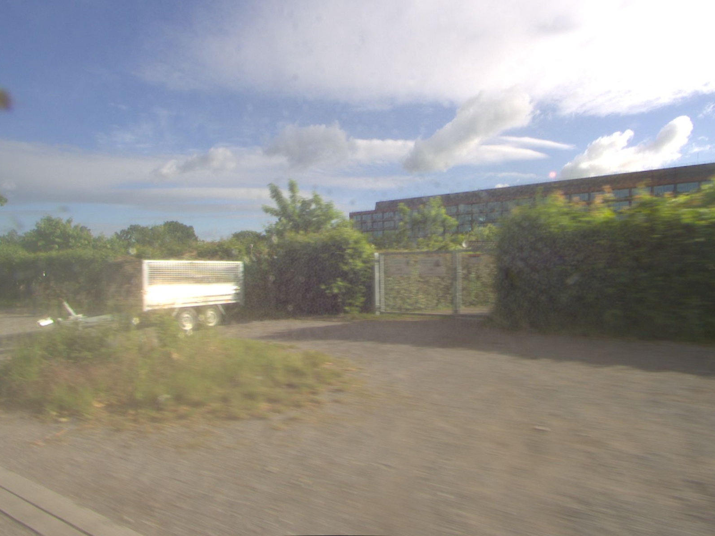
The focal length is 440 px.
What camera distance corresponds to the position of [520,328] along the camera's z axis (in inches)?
314

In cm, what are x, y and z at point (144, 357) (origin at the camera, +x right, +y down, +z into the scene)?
(-290, 117, 578)

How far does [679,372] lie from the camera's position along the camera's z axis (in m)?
5.24

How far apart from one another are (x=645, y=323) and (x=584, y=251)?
1418 mm

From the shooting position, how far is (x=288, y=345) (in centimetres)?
697

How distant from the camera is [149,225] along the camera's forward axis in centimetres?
1882

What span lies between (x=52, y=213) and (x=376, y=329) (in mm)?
20238

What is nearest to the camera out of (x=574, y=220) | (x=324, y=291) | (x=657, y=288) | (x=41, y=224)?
(x=657, y=288)

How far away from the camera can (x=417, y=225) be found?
49.3ft

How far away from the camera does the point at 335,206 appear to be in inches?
553

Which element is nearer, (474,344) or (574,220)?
(474,344)

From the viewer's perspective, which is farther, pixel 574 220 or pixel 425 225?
pixel 425 225

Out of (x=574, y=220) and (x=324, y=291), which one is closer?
(x=574, y=220)

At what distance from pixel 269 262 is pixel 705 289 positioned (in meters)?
9.32

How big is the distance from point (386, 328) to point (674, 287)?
4.66 m

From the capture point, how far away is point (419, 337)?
755cm

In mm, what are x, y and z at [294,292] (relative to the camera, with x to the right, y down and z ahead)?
(-1821, 679, 12484)

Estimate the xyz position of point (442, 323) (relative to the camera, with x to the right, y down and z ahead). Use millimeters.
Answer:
(1831, 1146, 9589)

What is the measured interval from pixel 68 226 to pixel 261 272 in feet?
48.0

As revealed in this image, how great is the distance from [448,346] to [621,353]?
2331mm

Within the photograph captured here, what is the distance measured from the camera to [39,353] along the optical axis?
5.26 m

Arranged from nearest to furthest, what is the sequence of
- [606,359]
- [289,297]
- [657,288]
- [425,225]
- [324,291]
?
[606,359] < [657,288] < [324,291] < [289,297] < [425,225]

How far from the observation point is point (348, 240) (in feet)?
34.3
